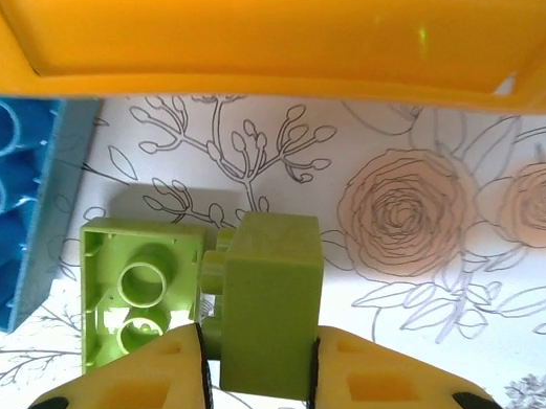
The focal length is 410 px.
Given the spot at pixel (x=275, y=318) and the spot at pixel (x=507, y=312), the farther one from the lens is the spot at pixel (x=507, y=312).
The camera is separated from the green brick at pixel (x=266, y=303) by 3.2 inches.
The image puts the spot at pixel (x=335, y=185) at a depth of 4.6 inches.
The range from the camera to the spot at pixel (x=80, y=350) is 4.9 inches.
Looking at the spot at pixel (x=134, y=42) and the spot at pixel (x=415, y=325), the one further back is the spot at pixel (x=415, y=325).
The spot at pixel (x=244, y=109) has a depth from the camera of 4.3 inches.
